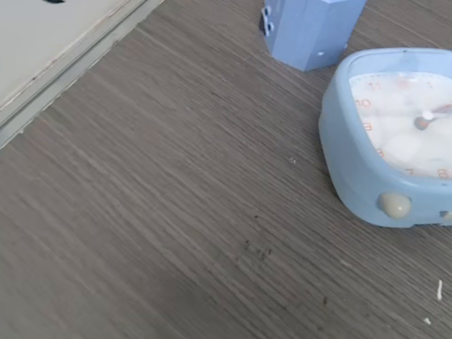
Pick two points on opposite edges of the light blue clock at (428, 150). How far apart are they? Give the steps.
Actual span: about 9.2 cm
Edges: (423, 48), (432, 223)
Span in the image = sqrt((432 - 423)^2 + (223 - 48)^2) = 175 px
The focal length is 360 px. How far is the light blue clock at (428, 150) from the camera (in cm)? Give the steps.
Distance = focal length * actual span / span in the image = 360 * 9.2 / 175 = 18.9 cm
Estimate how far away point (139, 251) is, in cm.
19.4
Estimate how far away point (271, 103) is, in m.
0.232
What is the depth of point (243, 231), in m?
0.200
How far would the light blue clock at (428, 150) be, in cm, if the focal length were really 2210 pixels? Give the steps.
Distance = focal length * actual span / span in the image = 2210 * 9.2 / 175 = 116.2 cm
